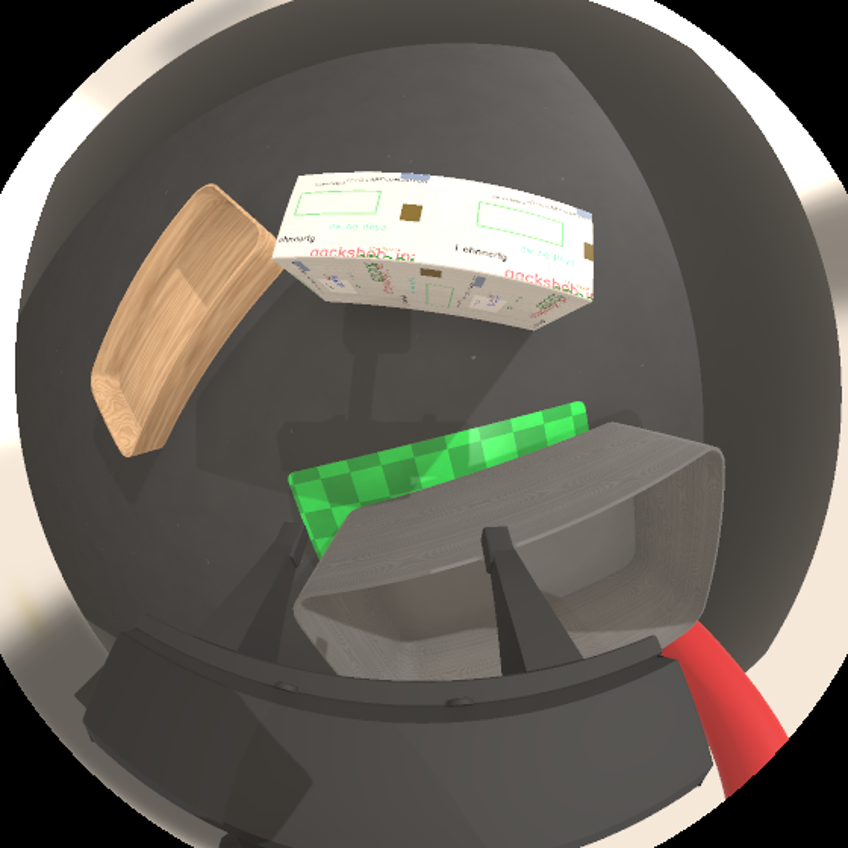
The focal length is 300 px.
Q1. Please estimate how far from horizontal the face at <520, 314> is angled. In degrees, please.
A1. 90

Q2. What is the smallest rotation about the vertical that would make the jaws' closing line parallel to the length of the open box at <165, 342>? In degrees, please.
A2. 45

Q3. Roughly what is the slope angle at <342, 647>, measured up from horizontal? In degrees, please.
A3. 90

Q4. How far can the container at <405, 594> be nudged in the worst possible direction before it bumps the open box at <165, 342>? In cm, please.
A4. 23

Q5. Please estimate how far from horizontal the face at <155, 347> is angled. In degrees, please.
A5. 0

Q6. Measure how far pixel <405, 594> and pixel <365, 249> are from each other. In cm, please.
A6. 34

